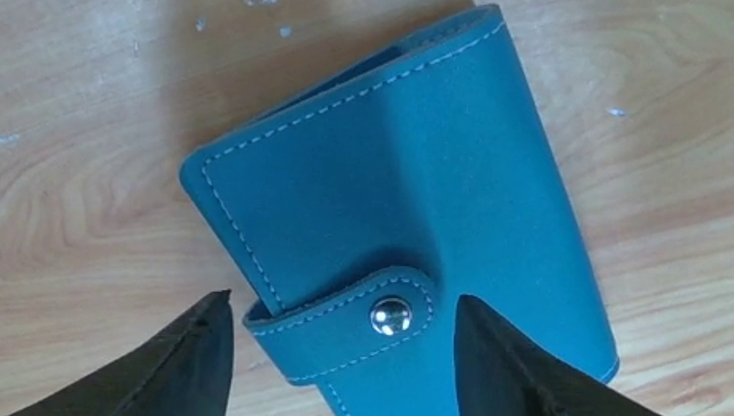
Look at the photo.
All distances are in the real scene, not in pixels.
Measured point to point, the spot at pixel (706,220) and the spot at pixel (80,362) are 173 mm apart.
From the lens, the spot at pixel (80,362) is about 183 mm away.
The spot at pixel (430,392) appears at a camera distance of 177 mm.
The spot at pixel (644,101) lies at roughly 168 mm from the camera.
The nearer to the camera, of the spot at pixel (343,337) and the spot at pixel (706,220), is the spot at pixel (343,337).
